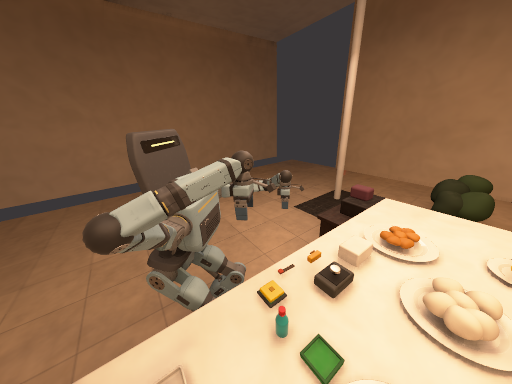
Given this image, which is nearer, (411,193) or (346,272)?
(346,272)

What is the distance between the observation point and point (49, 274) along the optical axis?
2.180m

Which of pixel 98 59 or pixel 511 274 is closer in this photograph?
pixel 511 274

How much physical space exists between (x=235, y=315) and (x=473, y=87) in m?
5.374

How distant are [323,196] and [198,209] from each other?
342.8cm

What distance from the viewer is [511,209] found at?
3.119m

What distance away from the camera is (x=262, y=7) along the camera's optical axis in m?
4.639

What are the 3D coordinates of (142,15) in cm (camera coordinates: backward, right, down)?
(-453.8, -277.2, -431.1)

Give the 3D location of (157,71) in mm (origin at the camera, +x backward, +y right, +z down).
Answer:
(-5008, -2655, -3248)

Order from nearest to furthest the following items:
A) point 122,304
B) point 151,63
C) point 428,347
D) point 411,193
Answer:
point 428,347, point 122,304, point 411,193, point 151,63

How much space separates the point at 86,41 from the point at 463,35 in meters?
7.546

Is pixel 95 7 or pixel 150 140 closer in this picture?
pixel 150 140

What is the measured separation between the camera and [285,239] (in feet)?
8.578

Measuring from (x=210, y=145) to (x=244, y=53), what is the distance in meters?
3.266

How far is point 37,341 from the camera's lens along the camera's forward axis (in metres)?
1.498

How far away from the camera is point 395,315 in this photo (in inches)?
31.51

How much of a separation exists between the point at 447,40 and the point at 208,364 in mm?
5846

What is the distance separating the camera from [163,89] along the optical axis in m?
5.196

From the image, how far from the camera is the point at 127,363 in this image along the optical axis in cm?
68.0

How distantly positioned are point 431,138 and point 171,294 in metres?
5.458

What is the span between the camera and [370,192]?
2.036 metres

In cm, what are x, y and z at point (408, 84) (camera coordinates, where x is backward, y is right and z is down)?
(-408.7, 335.4, -236.5)

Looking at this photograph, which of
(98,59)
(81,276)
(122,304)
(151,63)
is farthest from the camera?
(151,63)
